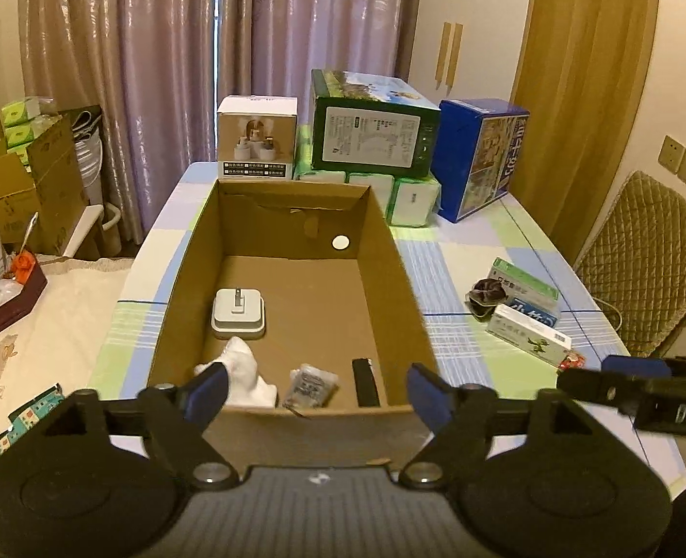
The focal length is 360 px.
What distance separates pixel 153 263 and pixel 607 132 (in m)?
1.217

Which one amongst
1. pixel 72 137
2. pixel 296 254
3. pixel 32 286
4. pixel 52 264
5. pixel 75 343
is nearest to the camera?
pixel 296 254

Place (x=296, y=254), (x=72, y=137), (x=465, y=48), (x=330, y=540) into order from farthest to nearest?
(x=72, y=137)
(x=465, y=48)
(x=296, y=254)
(x=330, y=540)

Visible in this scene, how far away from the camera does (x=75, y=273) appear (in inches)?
32.23

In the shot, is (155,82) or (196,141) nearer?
(155,82)

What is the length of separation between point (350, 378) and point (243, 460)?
16.9 cm

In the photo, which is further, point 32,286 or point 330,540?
point 32,286

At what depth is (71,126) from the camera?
980mm

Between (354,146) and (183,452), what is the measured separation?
557mm

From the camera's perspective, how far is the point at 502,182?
0.791 meters

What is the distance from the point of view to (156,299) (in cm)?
44.8

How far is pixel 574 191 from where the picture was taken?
94.0 centimetres

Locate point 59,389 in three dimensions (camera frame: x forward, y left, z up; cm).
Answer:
(55.2, 58.1, -23.1)

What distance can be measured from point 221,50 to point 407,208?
116.0cm

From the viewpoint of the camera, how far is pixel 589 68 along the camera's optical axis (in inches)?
26.58

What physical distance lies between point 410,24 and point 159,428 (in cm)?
166.5

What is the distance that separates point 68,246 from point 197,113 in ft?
2.664

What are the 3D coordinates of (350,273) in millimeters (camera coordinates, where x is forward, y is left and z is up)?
(538, -10, 8)

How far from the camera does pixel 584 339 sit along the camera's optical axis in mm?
494

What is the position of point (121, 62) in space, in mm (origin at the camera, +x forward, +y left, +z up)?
(1144, 944, 948)

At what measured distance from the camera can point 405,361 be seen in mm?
331

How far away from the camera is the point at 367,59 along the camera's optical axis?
1381 mm

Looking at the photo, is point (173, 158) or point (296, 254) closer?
point (296, 254)
